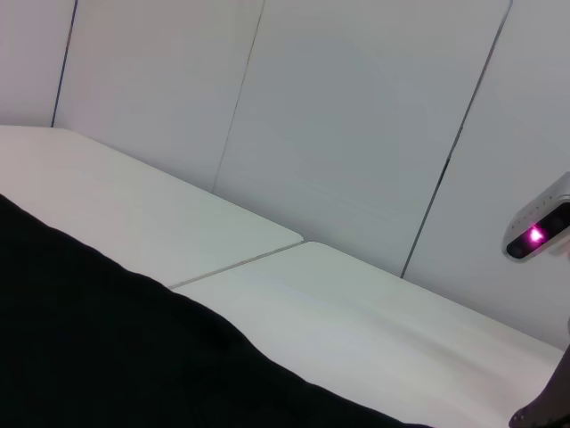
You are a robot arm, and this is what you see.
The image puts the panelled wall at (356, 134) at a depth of 90.1 centimeters.
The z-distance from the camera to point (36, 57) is 103.9 centimeters.
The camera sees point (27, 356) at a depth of 40.0 centimeters.
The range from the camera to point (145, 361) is 43.1 centimeters.
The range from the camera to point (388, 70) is 86.9 centimeters.
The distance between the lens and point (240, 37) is 95.6 centimeters.
